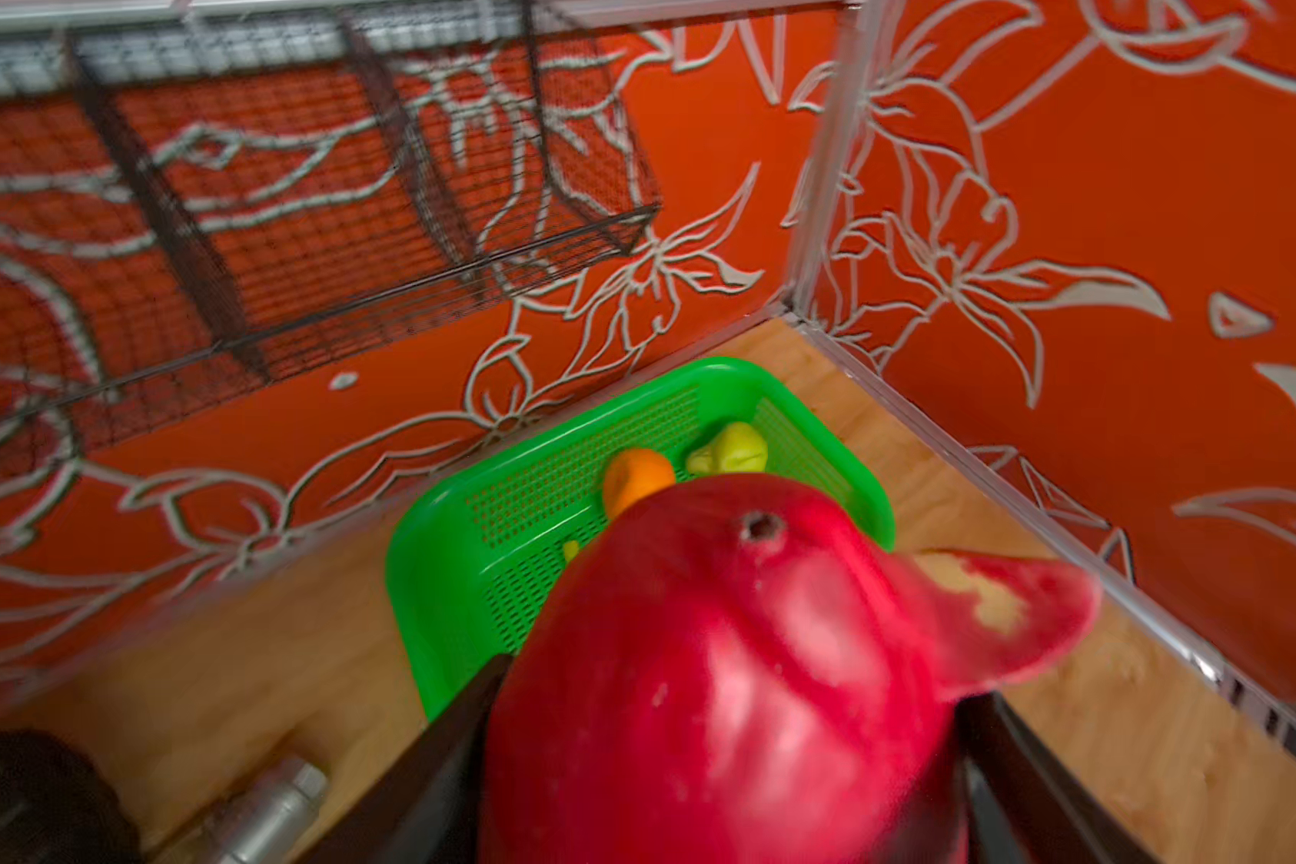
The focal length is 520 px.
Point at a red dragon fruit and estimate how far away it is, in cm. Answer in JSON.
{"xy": [746, 666], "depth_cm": 6.3}
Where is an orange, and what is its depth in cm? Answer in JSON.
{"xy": [638, 471], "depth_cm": 50.9}
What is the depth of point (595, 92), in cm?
44.9
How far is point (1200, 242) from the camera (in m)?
0.435
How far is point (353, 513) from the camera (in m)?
0.520
